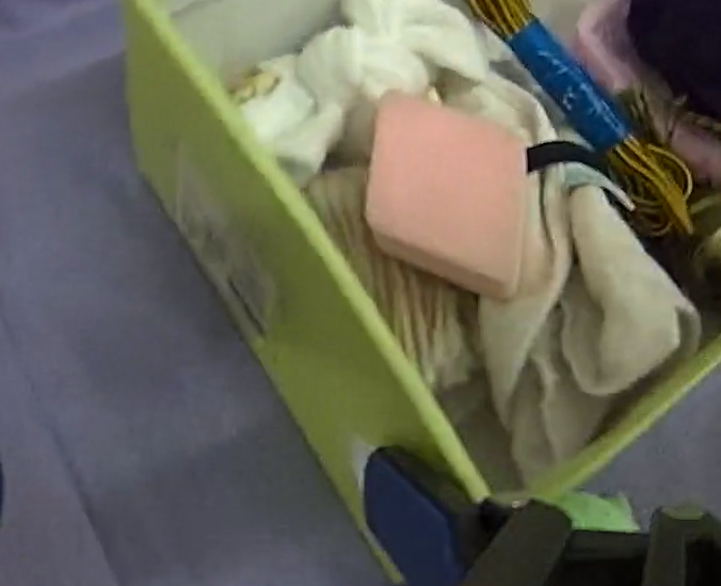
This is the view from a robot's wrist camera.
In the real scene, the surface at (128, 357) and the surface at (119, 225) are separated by 4.6 cm, point to point.
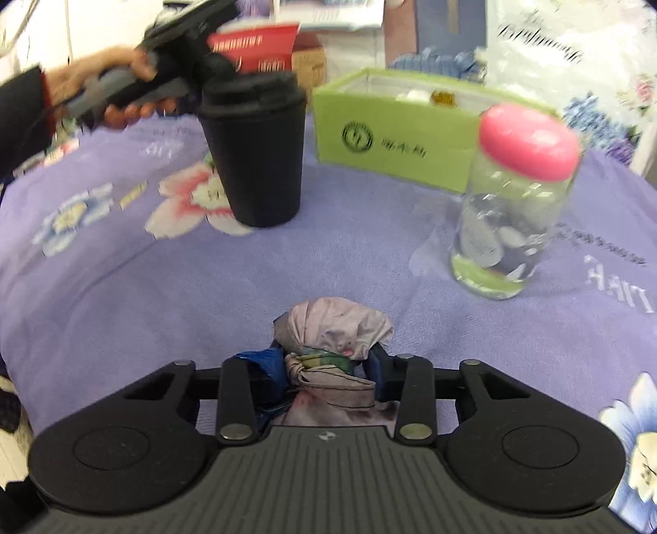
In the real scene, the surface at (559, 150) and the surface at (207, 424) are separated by 22.8 cm, point to point.
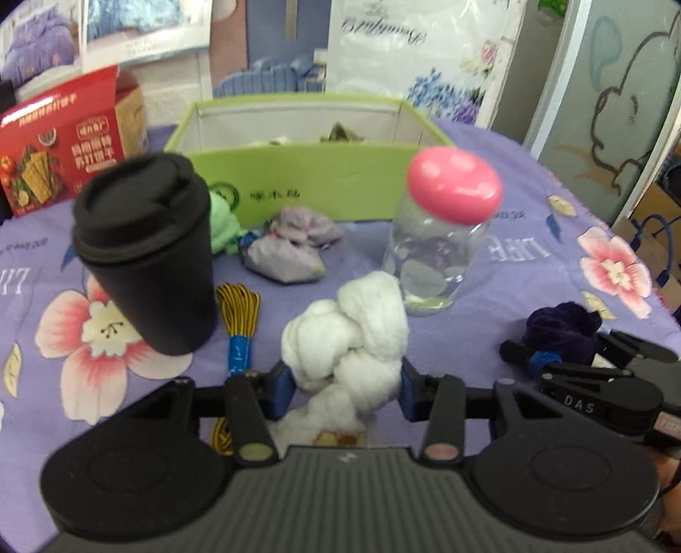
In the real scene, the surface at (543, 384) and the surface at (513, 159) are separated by 46.2 cm, point to point.
